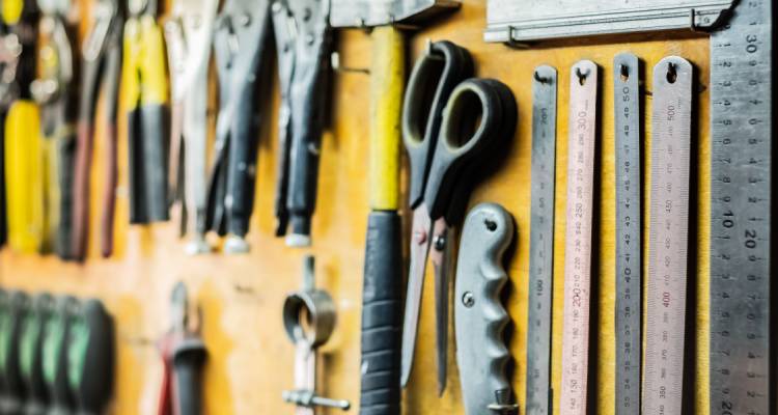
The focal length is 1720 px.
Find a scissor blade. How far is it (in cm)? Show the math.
Pixel: (415, 286)
Edges: (405, 386), (423, 205)
Apparent size = sqrt((423 - 405)^2 + (386 - 205)^2) = 182 px
Physical size: about 11.3 cm
Distance = focal length * physical size / apparent size = 1720 * 11.3 / 182 = 106.8 cm
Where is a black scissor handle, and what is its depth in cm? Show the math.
Pixel: (429, 107)
Edges: (411, 206), (446, 40)
Apparent size = sqrt((446 - 411)^2 + (206 - 40)^2) = 170 px
Physical size: about 10.6 cm
Distance = focal length * physical size / apparent size = 1720 * 10.6 / 170 = 107.2 cm
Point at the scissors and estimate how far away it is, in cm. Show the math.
Pixel: (445, 172)
Edges: (405, 384), (461, 48)
Apparent size = sqrt((461 - 405)^2 + (384 - 48)^2) = 341 px
Physical size: about 21.0 cm
Distance = focal length * physical size / apparent size = 1720 * 21.0 / 341 = 105.9 cm
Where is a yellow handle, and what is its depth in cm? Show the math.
Pixel: (385, 115)
Edges: (383, 209), (389, 26)
Apparent size = sqrt((389 - 383)^2 + (209 - 26)^2) = 183 px
Physical size: about 11.6 cm
Distance = focal length * physical size / apparent size = 1720 * 11.6 / 183 = 109.0 cm
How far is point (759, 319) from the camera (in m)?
0.939
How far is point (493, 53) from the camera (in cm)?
106.8
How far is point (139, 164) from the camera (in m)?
1.277
